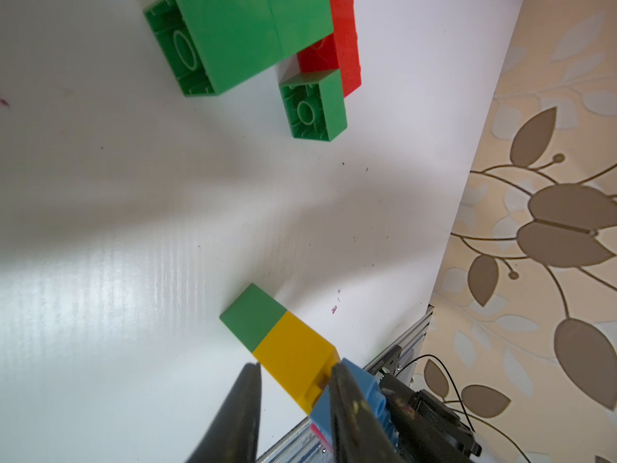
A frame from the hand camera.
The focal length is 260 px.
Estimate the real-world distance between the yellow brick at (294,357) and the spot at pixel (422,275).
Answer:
0.421 m
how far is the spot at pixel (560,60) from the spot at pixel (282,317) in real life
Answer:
0.690 m
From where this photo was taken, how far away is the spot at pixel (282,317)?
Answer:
0.155 m
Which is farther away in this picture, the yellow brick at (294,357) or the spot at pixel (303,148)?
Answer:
The spot at pixel (303,148)
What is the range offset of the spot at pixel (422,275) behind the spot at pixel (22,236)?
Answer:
0.407 m
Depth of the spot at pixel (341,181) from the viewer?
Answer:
0.225 m
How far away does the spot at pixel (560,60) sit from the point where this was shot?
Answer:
0.503 m
